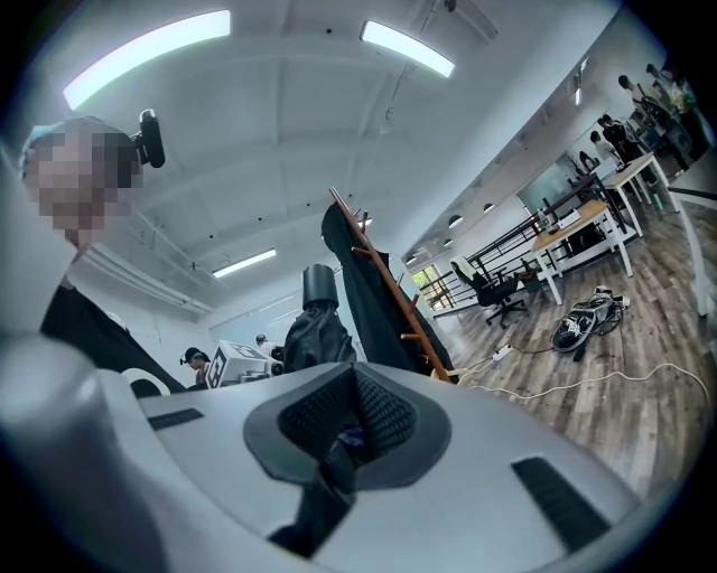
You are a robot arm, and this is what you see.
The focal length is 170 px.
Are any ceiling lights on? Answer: Yes, several ceiling lights are glowing.
From this vantage point, how far off is the spot at pixel (371, 431) (metres)? Answer: It's about 0.08 meters away.
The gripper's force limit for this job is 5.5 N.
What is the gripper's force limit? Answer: 5.5 N
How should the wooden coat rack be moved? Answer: Hold its main pole and keep it upright.
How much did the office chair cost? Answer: I can't tell the chair's price from the photo.
